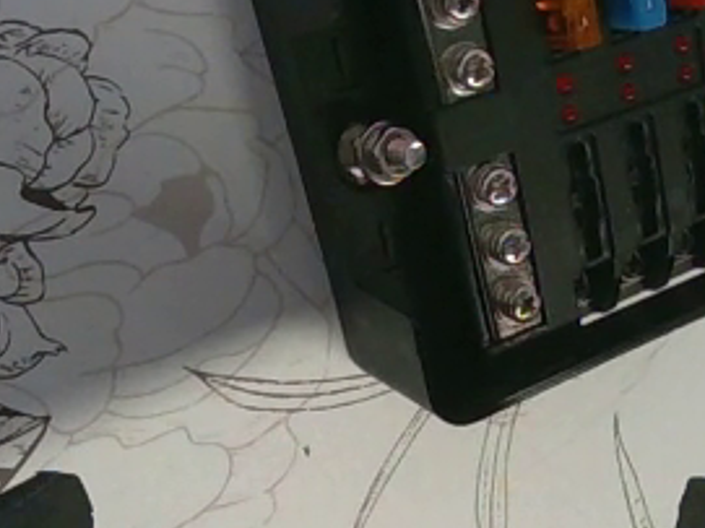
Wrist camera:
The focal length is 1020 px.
1. Find the fuse box. Give the pixel, then the depth in cm. Not visible? Then just say 'not visible'.
(x=534, y=87), 16.6 cm
2. Based on this photo, what's the distance between the point at (x=193, y=401) and the point at (x=193, y=245)? (Unit: cm)
2.7 cm
